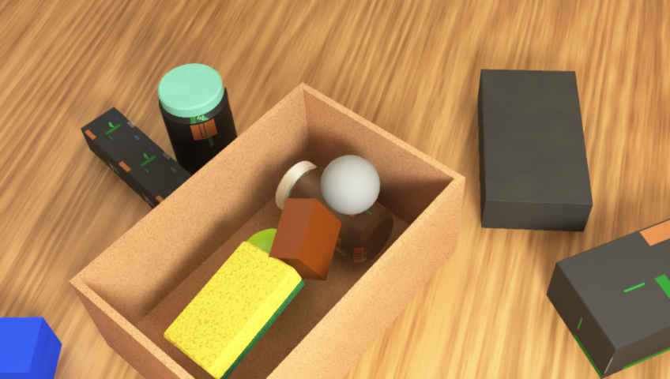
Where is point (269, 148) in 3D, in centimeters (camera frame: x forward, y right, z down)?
(82.1, -6.6, -4.1)

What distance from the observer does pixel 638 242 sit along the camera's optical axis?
2.467 feet

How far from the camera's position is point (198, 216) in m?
0.782

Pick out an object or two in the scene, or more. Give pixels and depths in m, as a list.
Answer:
- ball [350, 185]: 0.740 m
- sponge [234, 310]: 0.686 m

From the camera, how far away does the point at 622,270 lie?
734mm

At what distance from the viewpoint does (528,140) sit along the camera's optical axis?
2.785 ft

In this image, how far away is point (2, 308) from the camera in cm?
81.5

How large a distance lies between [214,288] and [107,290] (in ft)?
0.328

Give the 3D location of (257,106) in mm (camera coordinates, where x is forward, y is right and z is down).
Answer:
(967, -93, -99)

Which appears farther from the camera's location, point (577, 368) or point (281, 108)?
point (281, 108)

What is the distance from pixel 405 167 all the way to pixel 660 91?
1.214 feet

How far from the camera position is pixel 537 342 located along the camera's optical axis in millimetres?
762

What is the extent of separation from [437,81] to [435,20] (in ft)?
0.362

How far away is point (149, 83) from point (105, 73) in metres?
0.062

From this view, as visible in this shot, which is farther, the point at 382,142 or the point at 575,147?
the point at 575,147

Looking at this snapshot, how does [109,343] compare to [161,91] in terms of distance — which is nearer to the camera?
[109,343]

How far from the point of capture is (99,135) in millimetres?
900

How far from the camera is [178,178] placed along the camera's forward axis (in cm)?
85.7
